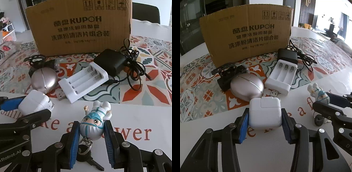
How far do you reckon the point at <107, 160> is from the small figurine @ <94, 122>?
It's about 5.4 centimeters.
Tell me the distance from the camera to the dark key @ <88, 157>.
Looks like 10.8 centimeters.
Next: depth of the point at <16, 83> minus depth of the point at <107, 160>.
The point at <16, 83> is farther by 12.8 centimeters.
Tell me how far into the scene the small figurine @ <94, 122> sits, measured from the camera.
Looks like 10.0 centimeters.
